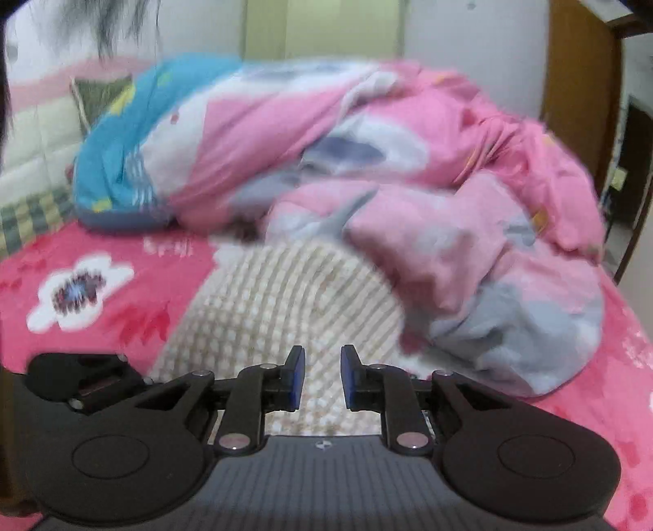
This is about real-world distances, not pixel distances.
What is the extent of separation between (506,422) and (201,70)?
0.842 m

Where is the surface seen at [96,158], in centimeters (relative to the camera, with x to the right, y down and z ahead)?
(-57.1, -30.7, 55.6)

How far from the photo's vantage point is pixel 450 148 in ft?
1.865

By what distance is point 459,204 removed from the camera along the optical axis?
0.931ft

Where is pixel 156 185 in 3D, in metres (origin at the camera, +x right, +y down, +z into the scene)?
(-0.350, -0.200, 0.544)

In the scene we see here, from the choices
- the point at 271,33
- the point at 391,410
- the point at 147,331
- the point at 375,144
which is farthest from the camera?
the point at 271,33

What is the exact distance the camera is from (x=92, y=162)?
1.805 ft

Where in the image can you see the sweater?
(285,294)

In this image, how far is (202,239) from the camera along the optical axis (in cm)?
55.1

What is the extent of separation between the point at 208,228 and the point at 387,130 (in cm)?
42.4

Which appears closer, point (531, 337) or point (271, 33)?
point (531, 337)

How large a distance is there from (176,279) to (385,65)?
623mm

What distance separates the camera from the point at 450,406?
0.067 metres

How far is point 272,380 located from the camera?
0.290 feet

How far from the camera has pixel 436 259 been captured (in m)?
0.286

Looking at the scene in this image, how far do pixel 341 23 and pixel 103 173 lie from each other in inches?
63.68

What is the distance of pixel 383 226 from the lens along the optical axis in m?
0.295

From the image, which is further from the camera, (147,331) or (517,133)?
(517,133)
